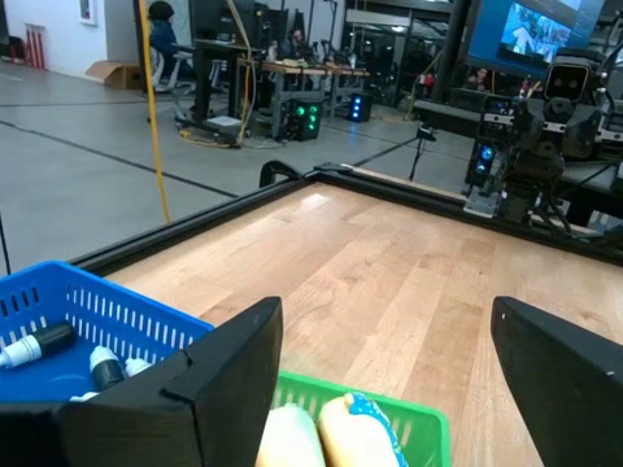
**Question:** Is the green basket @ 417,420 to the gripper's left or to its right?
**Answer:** Right

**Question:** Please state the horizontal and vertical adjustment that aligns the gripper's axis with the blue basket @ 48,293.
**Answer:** Left by 231 millimeters, down by 88 millimeters

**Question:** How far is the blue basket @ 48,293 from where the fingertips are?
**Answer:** 304 millimeters

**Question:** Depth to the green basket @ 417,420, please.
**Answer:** 239 millimeters

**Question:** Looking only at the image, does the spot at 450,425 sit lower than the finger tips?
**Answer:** Yes

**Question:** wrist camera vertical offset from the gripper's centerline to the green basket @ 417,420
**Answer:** Down by 124 millimeters

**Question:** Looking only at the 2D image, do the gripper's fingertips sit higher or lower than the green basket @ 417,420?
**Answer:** Higher

